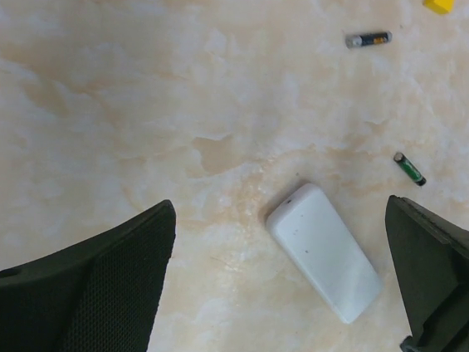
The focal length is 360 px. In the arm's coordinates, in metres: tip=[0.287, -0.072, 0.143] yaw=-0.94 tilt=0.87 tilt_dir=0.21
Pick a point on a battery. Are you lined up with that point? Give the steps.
Battery: pixel (407, 168)
Spot straight below the gripper: (208, 170)
Offset right in the picture: about 0.188 m
Offset up in the picture: about -0.006 m
Picture right, in the arm's axes = (cos(yaw), sin(yaw)) = (cos(-0.94), sin(-0.94)) = (0.590, -0.808)
Picture up, in the arm's axes = (-sin(yaw), cos(yaw)) = (0.808, 0.590)
Move = offset right * picture right + offset up * picture up = 0.188 * (0.590, -0.808) + (-0.006) * (0.808, 0.590) = (0.106, -0.155) m
Goal = tip + move = (0.287, -0.072) + (0.106, -0.155) = (0.393, -0.227) m
Distance to move = sqrt(0.106^2 + (-0.155)^2) = 0.188 m
Lined up (within 0.02 m)? 0.188 >= 0.02, so no
